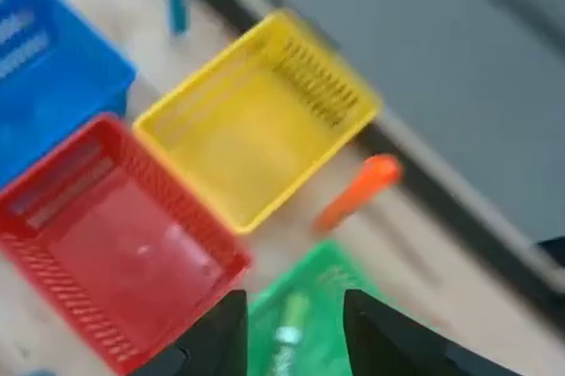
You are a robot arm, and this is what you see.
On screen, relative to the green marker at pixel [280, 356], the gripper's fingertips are higher.
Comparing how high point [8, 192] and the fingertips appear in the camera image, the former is higher.
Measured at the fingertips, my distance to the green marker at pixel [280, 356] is 20.8 cm.
